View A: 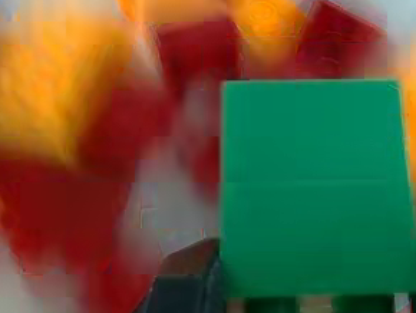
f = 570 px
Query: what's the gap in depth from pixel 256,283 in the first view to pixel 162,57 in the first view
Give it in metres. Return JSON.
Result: {"estimate_m": 0.116}
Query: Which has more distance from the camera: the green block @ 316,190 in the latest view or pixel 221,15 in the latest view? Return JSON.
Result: {"estimate": "pixel 221,15 in the latest view"}
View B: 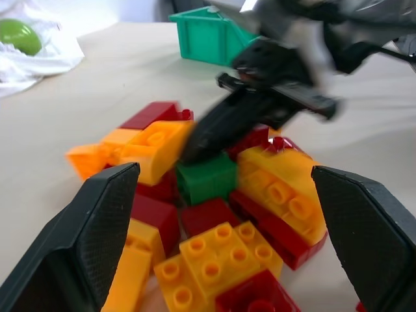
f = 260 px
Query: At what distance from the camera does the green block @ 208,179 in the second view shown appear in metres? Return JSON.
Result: {"estimate_m": 0.168}
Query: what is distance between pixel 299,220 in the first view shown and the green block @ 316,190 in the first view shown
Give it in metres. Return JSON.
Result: {"estimate_m": 0.006}
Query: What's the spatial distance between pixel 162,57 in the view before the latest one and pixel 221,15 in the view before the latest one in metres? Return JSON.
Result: {"estimate_m": 0.025}
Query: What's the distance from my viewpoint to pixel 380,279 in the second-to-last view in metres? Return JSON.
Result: {"estimate_m": 0.082}
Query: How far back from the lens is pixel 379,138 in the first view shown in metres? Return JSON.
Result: {"estimate_m": 0.092}
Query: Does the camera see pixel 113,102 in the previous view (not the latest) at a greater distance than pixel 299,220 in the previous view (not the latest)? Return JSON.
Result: {"estimate": true}
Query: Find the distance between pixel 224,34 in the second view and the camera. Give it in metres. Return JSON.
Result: {"estimate_m": 0.413}
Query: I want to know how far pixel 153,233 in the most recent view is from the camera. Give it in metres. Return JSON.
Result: {"estimate_m": 0.141}
